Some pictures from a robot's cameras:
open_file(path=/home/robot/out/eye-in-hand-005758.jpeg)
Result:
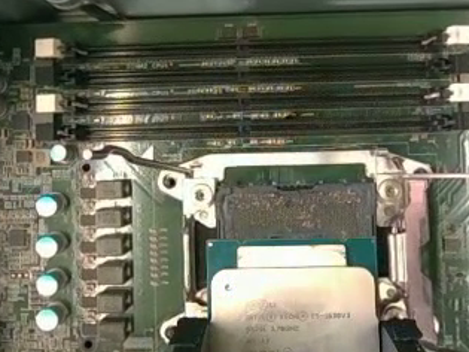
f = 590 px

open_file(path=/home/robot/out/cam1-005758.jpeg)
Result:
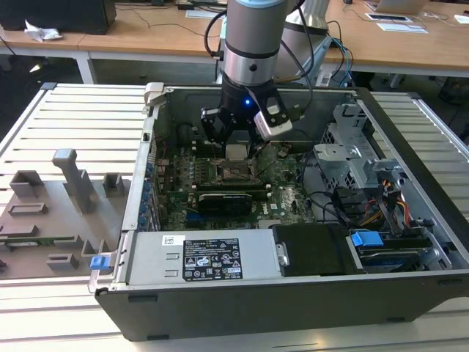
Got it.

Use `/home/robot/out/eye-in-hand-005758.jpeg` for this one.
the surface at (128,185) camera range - 226 mm
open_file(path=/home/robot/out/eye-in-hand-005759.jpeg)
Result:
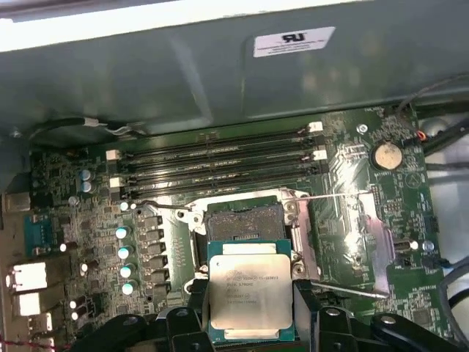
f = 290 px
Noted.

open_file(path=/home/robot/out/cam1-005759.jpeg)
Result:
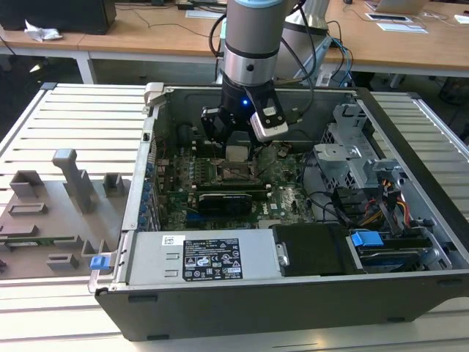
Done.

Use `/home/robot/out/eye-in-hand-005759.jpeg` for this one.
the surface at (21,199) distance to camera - 200 mm
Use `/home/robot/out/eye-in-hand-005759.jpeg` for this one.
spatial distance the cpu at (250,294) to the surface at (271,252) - 24 mm
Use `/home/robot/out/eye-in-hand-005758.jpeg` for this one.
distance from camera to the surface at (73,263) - 229 mm
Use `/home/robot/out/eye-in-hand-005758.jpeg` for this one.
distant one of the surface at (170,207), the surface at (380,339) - the surface at (170,207)
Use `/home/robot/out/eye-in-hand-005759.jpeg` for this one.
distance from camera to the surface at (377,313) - 215 mm
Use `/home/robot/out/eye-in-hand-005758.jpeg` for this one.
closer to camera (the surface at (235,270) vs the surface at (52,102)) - the surface at (235,270)
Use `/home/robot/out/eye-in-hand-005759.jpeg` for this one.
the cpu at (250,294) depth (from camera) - 151 mm
